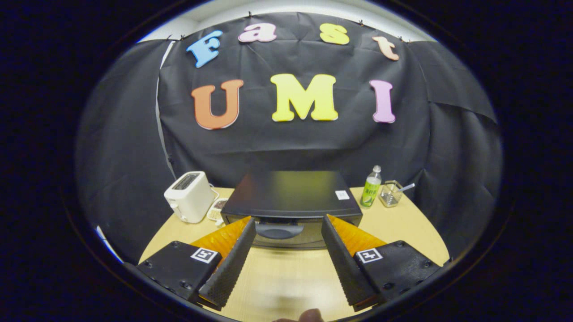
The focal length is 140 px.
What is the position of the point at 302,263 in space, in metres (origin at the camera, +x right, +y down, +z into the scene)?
(0.034, 0.320, 0.304)

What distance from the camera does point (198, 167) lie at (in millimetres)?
786

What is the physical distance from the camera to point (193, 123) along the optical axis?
0.693 metres

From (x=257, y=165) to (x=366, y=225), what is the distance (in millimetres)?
658

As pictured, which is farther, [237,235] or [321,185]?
[321,185]

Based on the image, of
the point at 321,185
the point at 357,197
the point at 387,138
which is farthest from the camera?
the point at 387,138

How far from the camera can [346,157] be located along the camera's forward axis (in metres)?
0.833

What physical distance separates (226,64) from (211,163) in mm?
717

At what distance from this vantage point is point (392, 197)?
51.6 centimetres

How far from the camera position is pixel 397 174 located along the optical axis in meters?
0.888

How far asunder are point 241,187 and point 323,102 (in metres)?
0.669

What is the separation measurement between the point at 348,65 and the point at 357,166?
76.0cm

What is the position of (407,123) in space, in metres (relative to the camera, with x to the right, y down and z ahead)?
(0.863, -0.342, 0.759)

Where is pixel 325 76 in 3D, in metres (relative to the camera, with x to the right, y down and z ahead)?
(0.203, -0.577, 0.672)

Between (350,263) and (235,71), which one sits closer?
(350,263)

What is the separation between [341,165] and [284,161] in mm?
348

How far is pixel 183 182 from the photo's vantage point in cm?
44.6

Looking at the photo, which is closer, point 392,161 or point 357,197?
point 357,197

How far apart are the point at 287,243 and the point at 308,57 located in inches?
40.07

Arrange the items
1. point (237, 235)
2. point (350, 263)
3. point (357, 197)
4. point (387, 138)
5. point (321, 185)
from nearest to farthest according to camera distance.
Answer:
point (350, 263) < point (237, 235) < point (321, 185) < point (357, 197) < point (387, 138)

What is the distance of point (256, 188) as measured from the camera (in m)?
0.393

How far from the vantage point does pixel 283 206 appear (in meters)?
0.315

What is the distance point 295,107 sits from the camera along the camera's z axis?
737mm
